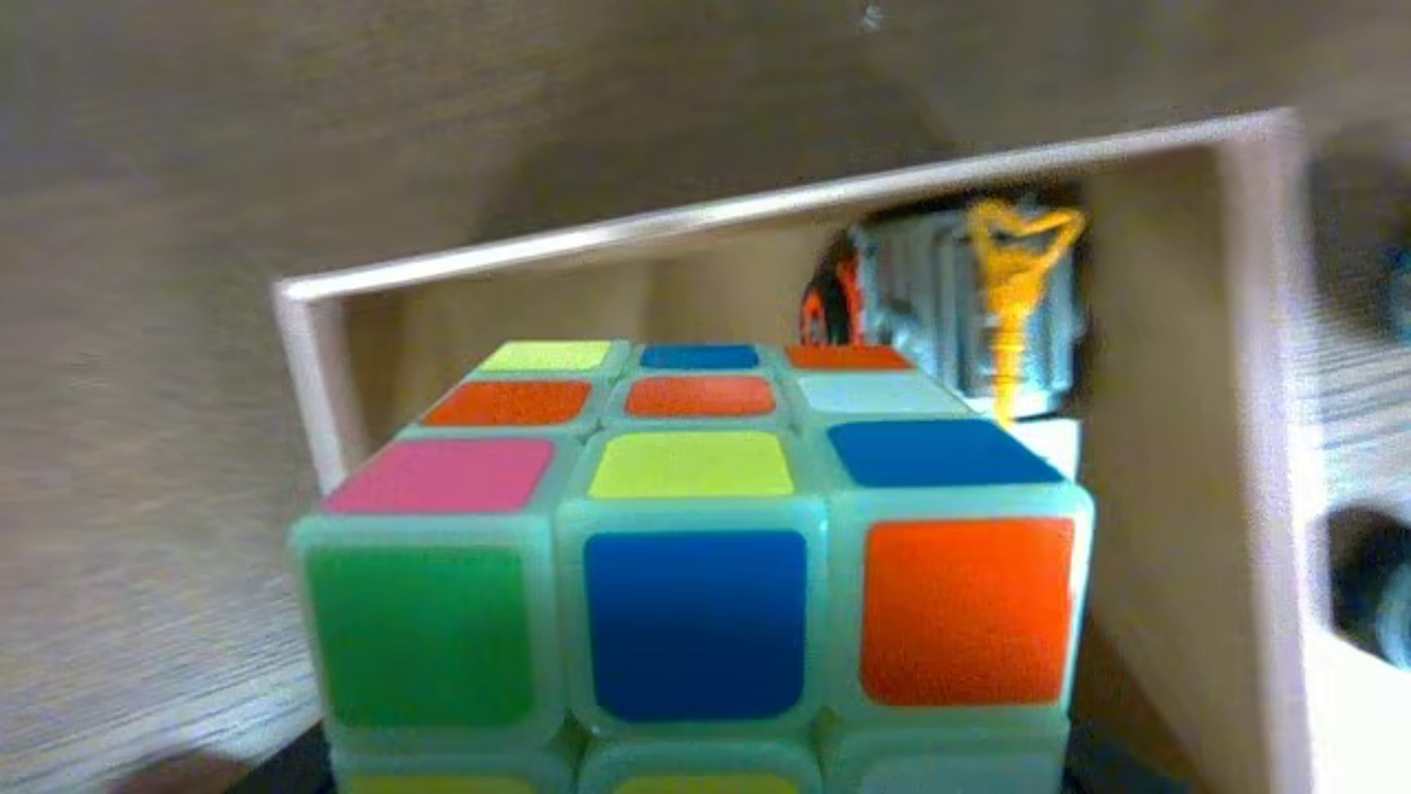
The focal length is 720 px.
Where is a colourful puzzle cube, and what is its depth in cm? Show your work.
Location: (693, 550)
Edge pixels: (558, 582), (823, 582)
Apparent span = 823 - 558 = 265 px
True span ≈ 2.0 cm
Distance from the camera = focal length * true span / apparent span = 720 * 2.0 / 265 = 5.4 cm
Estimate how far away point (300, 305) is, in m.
0.13
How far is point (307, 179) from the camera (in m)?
0.22
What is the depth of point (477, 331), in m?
0.23
